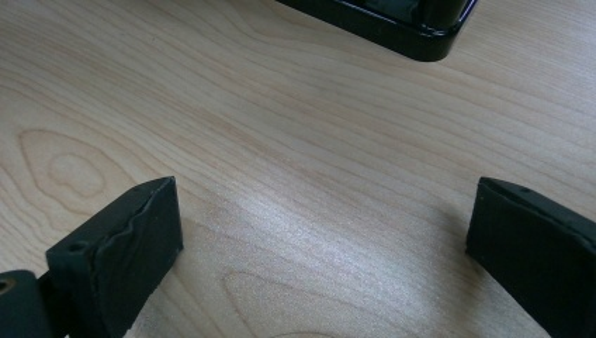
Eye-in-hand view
Find the distance between the spot at 477,107 and the camera. Use a full sentence.
Looking through the camera, the spot at 477,107 is about 120 millimeters away.
For the log: distance between the spot at 523,180 and the spot at 134,227? Use a full sentence.
The estimated distance from the spot at 134,227 to the spot at 523,180 is 120 millimeters.
The spot at 134,227 or the spot at 172,33, farther from camera? Use a full sentence.
Out of the spot at 134,227 and the spot at 172,33, the one further from the camera is the spot at 172,33.
Are the camera and the spot at 501,64 separated by more than 66 millimeters? Yes or no?
yes
Report the point-to-point distance between the spot at 468,27 and the spot at 172,33. Use a full sentence.
The 3D distance between the spot at 468,27 and the spot at 172,33 comes to 138 millimeters.
